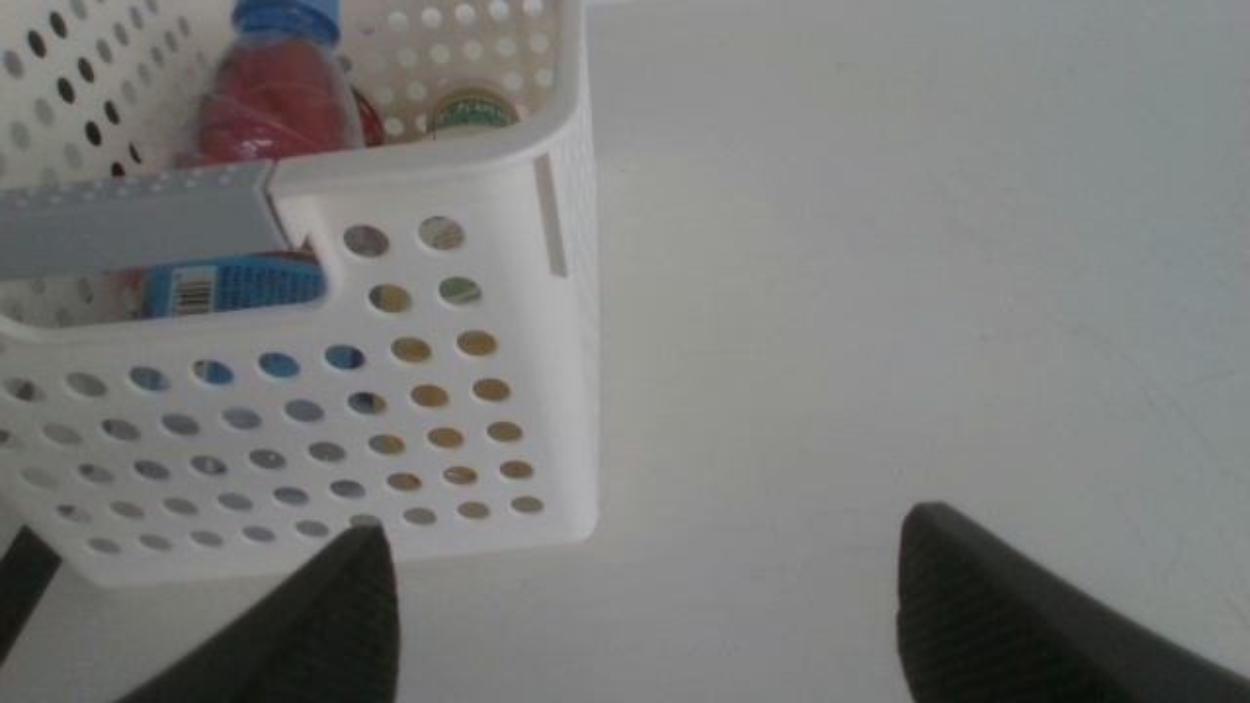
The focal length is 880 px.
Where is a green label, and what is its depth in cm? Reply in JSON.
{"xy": [469, 112], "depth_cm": 36.4}
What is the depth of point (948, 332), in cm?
31.6
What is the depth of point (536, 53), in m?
0.411
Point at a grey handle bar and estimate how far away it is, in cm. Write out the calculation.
Position in the image: (127, 215)
Opposite edges: (135, 179), (145, 266)
Size in the image = √((145 - 135)² + (266 - 179)²) = 88 px
Real size ≈ 1.8 cm
Distance from the camera = focal length × real size / size in the image = 880 × 1.8 / 88 = 18.0 cm
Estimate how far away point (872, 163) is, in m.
0.407
